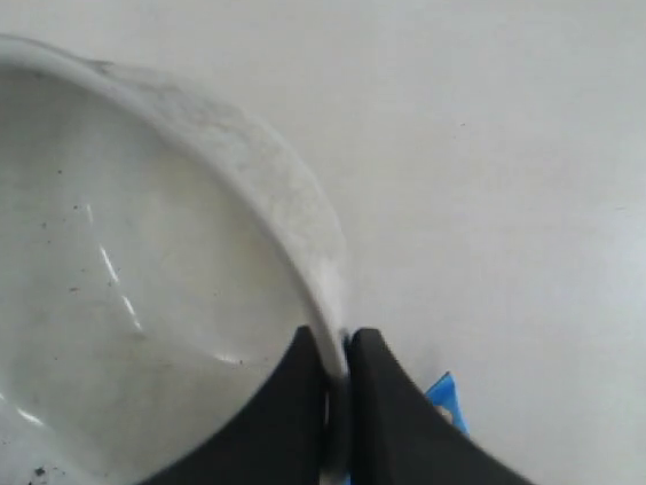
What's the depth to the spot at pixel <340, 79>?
32.1 centimeters
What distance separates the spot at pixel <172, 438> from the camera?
16.7 centimeters
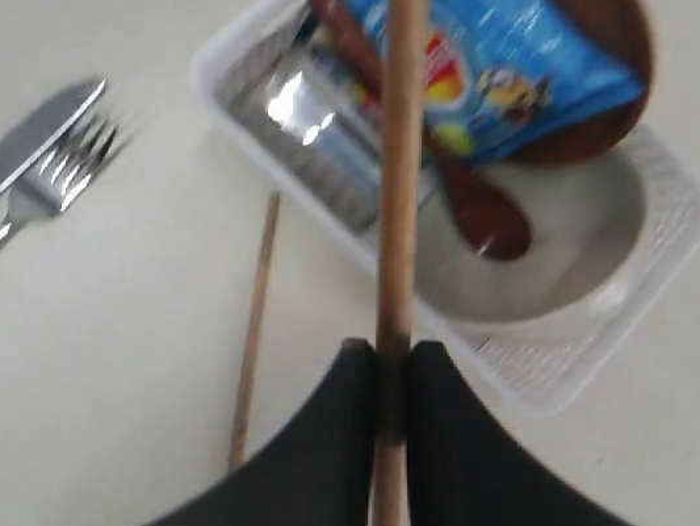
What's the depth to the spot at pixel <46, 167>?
31.9 centimeters
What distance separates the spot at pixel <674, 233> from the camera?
39.2 centimeters
